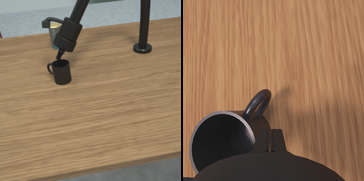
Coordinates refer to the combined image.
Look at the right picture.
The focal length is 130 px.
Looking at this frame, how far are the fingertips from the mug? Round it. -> 10 centimeters
